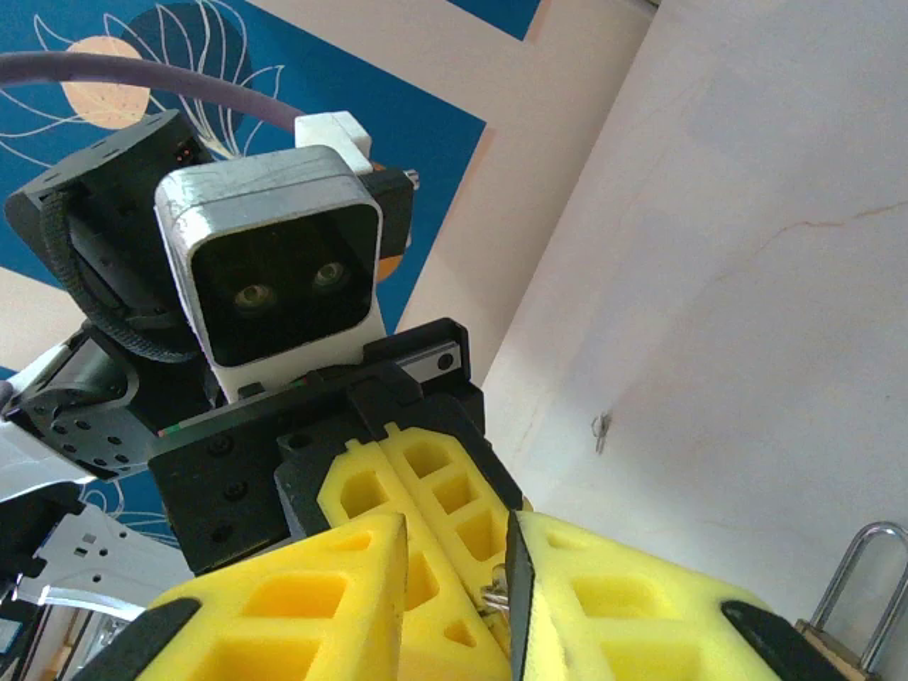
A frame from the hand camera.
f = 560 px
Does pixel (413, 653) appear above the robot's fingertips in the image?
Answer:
No.
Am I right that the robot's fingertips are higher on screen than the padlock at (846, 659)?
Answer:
Yes.
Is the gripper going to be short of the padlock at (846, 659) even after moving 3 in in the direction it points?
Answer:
No.
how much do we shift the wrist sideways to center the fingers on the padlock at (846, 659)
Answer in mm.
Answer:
132 mm right.
